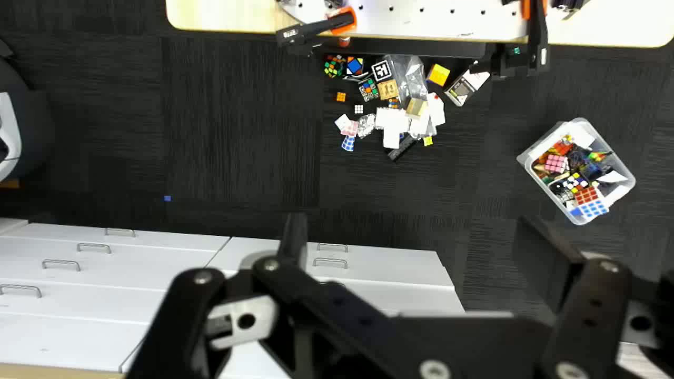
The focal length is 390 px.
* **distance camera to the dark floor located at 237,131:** 1.51 meters.
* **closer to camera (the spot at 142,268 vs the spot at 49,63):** The spot at 142,268.
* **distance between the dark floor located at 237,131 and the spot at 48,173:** 0.82 meters.
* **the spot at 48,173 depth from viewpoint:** 1.59 meters.
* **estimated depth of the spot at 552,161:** 1.37 meters.
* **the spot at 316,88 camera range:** 1.45 meters.
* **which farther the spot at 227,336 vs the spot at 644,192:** The spot at 644,192.
